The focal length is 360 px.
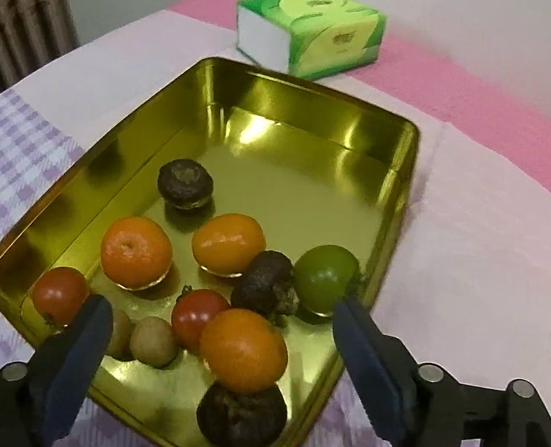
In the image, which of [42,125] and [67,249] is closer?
[67,249]

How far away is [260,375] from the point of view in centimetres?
13.3

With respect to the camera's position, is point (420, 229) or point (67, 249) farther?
point (420, 229)

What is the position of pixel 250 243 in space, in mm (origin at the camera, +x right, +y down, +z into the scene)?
(-13, 11, 183)

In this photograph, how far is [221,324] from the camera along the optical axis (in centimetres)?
14.1

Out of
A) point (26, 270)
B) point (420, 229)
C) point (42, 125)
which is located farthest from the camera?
point (42, 125)

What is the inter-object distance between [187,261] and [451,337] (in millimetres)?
169

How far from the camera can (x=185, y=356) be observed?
174 millimetres

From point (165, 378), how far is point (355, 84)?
313mm

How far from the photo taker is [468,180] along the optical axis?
0.883ft

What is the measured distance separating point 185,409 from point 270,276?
0.08 metres

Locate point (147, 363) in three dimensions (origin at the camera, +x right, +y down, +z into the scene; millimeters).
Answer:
(-61, 70, 158)

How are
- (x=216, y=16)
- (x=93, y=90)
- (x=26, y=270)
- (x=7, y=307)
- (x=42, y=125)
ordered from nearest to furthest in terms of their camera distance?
(x=7, y=307), (x=26, y=270), (x=42, y=125), (x=93, y=90), (x=216, y=16)

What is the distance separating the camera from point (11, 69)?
2.507 feet

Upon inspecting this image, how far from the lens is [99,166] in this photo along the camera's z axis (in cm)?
20.0

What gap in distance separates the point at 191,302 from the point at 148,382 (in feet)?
0.17

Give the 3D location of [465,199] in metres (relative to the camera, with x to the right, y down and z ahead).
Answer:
(0.153, -0.017, 0.256)

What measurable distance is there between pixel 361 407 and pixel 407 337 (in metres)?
0.05

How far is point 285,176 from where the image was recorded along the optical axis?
25.1 centimetres

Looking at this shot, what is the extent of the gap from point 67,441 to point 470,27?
540 millimetres

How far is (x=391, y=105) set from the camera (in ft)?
1.05

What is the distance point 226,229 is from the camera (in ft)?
0.60
